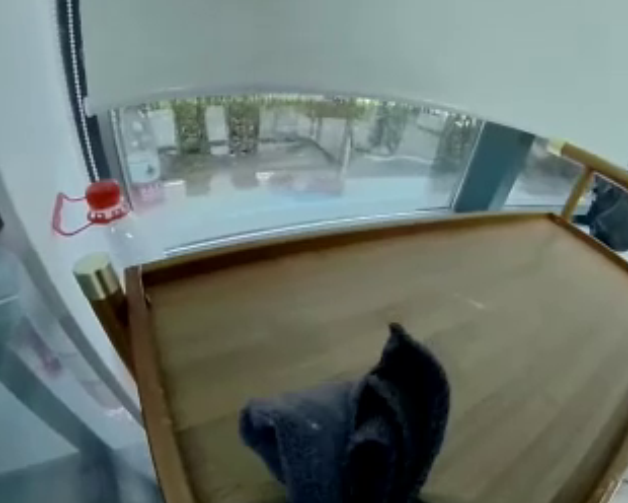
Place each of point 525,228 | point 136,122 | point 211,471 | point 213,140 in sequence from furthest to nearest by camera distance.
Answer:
point 213,140
point 136,122
point 525,228
point 211,471

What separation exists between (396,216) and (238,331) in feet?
2.56

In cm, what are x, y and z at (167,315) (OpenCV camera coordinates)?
(-10.3, 4.0, 20.2)

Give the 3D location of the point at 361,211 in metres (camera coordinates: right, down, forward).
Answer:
(0.132, -0.114, 0.880)

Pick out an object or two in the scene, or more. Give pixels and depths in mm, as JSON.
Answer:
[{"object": "cloth", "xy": [355, 439], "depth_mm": 73}, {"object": "red-capped bottle", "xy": [104, 207], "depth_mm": 272}]

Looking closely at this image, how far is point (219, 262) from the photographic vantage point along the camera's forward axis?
0.817 feet

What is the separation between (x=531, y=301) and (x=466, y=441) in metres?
0.20

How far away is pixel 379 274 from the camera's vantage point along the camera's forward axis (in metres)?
0.27

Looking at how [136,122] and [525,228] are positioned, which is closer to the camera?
[525,228]

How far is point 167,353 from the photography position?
175mm

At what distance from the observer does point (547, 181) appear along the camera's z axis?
1199 millimetres

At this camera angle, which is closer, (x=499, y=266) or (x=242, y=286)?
(x=242, y=286)

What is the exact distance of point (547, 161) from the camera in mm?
1125

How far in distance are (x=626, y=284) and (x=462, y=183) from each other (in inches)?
25.06

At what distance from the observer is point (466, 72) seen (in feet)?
1.67

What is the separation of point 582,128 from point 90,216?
1125 mm

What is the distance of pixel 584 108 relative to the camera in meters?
0.68

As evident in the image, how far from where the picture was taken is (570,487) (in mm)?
107
